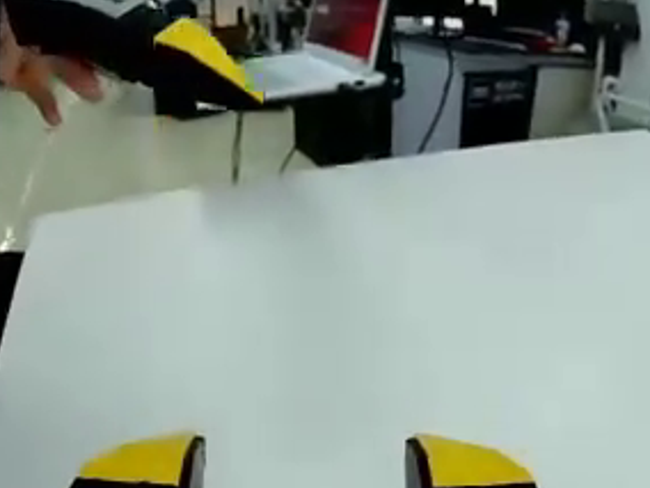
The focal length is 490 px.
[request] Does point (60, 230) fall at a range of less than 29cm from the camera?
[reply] no
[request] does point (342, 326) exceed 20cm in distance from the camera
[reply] yes
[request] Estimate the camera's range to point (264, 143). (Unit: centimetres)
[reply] ~300.5cm
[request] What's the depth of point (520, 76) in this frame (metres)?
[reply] ~1.967m
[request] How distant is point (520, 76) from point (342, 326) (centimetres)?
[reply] ~199.1cm
